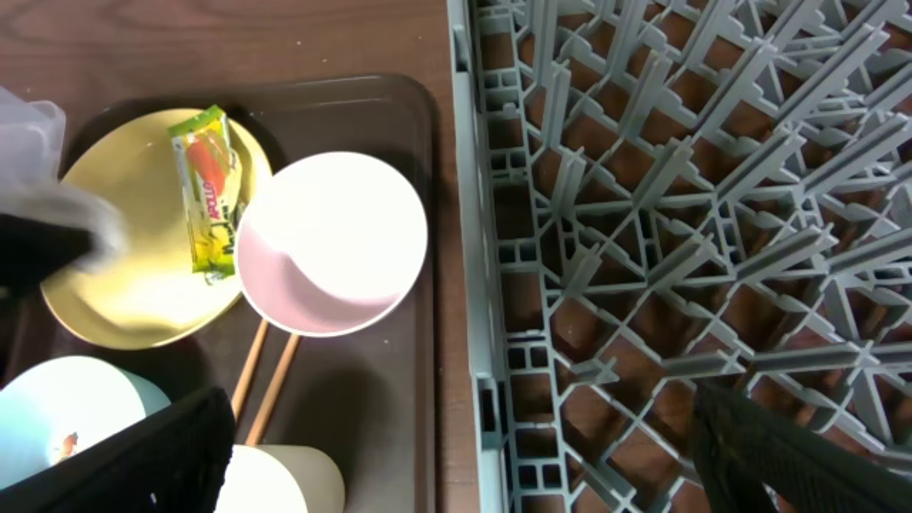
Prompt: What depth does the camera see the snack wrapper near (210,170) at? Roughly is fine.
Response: approx. 34 centimetres

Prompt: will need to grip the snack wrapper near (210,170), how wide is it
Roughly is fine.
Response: approx. 4 centimetres

